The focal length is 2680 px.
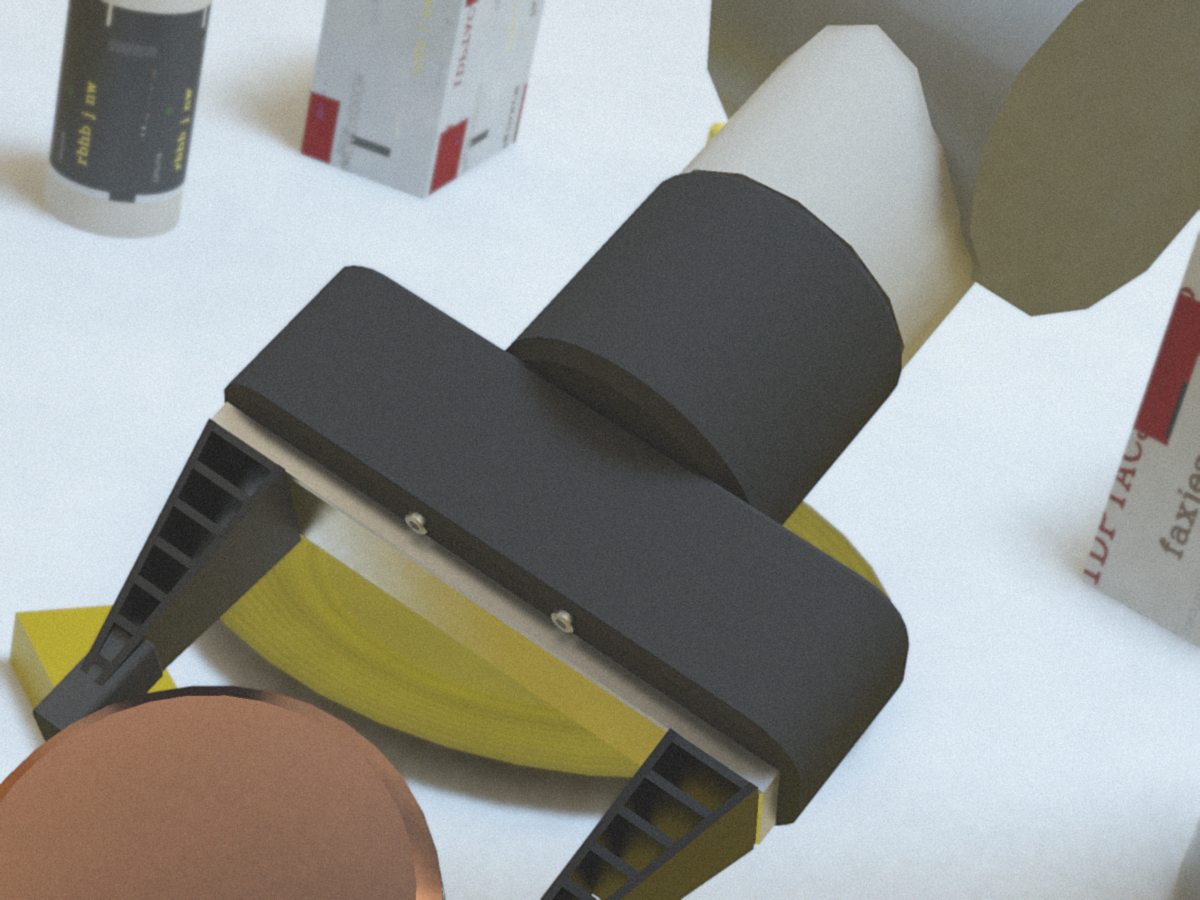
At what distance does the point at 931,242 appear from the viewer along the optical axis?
1.704ft

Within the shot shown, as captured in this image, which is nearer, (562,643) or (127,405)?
(562,643)

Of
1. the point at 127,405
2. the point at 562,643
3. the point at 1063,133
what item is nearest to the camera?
the point at 562,643

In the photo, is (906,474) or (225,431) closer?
(225,431)

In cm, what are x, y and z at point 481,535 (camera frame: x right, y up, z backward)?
(-2.1, -1.5, -48.5)

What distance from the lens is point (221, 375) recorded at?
93.7cm

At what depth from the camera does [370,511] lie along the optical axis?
49.7 centimetres

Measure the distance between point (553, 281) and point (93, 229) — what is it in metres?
0.182

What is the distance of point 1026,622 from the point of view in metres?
0.901

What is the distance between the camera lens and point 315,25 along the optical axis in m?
1.275

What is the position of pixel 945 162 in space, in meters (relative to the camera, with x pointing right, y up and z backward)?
(0.067, 0.056, -0.522)

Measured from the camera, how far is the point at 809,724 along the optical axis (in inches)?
18.41

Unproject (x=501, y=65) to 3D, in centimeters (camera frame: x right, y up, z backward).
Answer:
(-4.2, 16.4, -114.2)

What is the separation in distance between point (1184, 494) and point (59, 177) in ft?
1.422

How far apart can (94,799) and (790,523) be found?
1.528 ft

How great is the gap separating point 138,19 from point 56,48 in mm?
214

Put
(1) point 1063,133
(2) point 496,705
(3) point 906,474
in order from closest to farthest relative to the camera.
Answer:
(1) point 1063,133
(2) point 496,705
(3) point 906,474

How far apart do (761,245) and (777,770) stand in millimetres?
101

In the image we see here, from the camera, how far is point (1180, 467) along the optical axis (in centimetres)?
89.9

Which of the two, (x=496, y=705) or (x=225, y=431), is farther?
(x=496, y=705)

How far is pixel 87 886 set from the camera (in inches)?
17.80

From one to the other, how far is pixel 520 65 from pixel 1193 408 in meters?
0.390

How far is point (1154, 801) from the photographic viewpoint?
817mm
